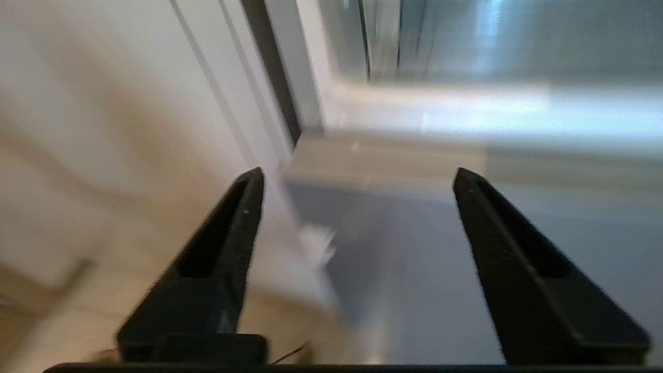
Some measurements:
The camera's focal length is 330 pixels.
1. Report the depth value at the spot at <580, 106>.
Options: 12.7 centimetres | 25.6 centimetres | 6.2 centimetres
25.6 centimetres
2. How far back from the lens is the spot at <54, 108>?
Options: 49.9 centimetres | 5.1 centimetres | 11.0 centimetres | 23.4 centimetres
49.9 centimetres
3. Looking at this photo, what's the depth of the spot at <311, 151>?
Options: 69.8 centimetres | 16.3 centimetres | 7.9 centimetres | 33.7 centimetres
33.7 centimetres
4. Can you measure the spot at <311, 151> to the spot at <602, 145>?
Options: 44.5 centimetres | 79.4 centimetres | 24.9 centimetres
24.9 centimetres
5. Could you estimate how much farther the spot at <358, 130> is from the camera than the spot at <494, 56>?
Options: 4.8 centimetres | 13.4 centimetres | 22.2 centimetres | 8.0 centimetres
8.0 centimetres
